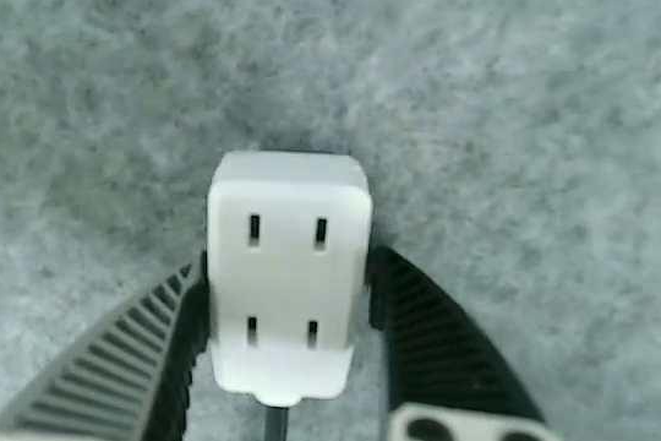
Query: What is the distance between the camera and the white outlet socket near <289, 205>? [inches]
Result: Somewhere near 3.9 inches.
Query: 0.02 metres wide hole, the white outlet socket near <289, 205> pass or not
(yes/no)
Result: no
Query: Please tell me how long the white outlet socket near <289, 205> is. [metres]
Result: I make the white outlet socket near <289, 205> about 0.055 metres.
